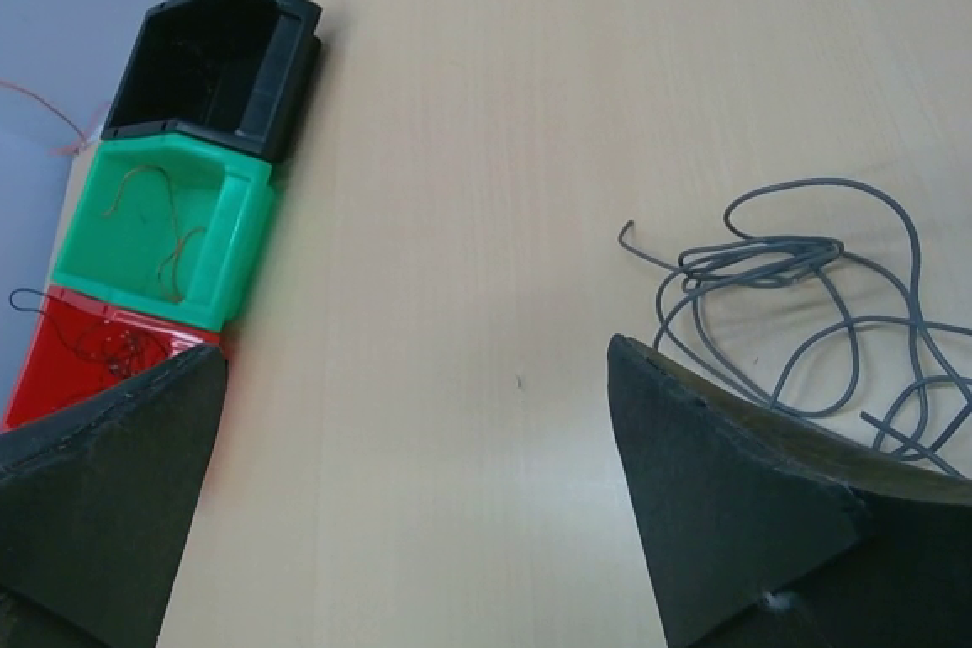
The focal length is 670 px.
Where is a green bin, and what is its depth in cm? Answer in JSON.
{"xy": [162, 241], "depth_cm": 57.1}
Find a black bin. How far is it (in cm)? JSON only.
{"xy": [226, 54], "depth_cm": 57.8}
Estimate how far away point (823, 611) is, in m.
0.07
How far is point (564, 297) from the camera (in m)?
0.30
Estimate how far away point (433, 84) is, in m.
0.41
